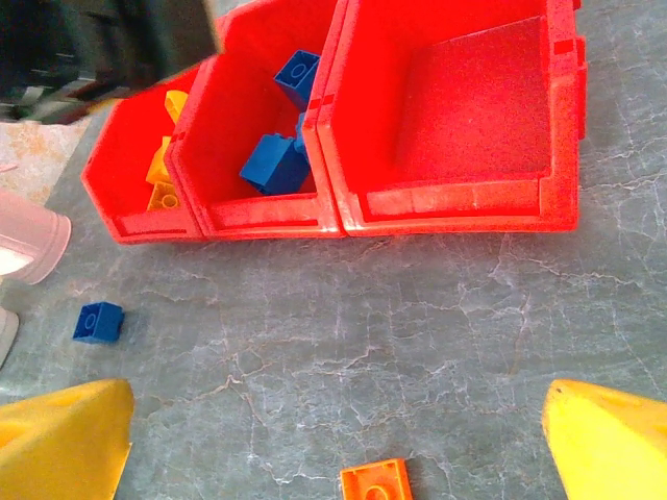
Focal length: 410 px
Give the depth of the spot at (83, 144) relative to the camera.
576 millimetres
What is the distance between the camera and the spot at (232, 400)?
271 millimetres
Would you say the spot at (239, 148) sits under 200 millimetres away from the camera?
no
